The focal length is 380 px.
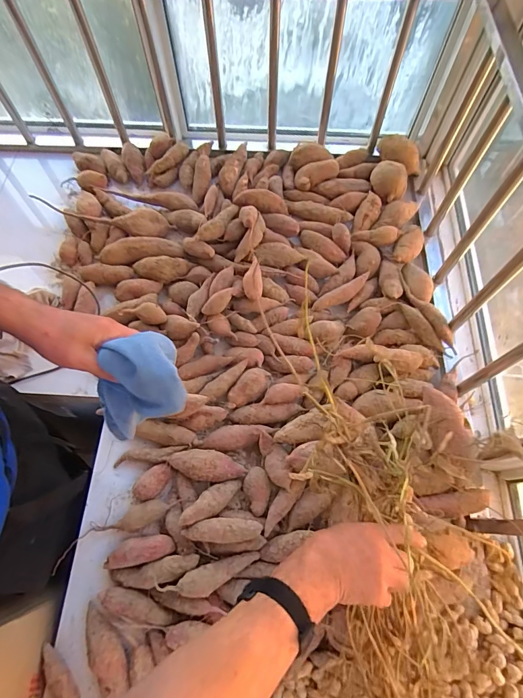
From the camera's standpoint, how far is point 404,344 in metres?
0.766

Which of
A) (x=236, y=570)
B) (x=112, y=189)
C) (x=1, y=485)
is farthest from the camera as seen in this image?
(x=112, y=189)

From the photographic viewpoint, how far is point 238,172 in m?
0.943

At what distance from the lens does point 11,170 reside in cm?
107.4

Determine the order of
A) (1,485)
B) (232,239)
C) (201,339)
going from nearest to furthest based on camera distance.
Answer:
(1,485) → (201,339) → (232,239)

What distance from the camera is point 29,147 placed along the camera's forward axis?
3.344 feet

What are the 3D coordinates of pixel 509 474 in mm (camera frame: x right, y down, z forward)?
(433, 220, 664)

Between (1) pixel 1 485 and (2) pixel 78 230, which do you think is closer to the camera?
(1) pixel 1 485

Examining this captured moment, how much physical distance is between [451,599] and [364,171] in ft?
2.967

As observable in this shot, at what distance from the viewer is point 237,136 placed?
1048 millimetres

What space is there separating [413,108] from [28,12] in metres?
0.897

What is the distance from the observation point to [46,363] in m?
0.770

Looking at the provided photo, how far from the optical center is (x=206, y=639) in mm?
330

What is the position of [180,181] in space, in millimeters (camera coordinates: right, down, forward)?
(-202, -418, 951)

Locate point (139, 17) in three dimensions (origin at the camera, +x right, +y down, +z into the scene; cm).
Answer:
(-24.5, -66.5, 76.3)

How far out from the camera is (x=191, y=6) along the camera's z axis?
757mm

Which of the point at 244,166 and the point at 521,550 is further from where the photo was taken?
the point at 244,166

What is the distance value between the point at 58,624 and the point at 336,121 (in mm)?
1249

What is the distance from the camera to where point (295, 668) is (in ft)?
1.812

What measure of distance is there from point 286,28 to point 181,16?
21.7cm

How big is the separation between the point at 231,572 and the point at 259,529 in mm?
74

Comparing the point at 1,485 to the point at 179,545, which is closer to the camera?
the point at 1,485

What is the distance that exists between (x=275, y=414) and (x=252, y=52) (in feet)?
2.646
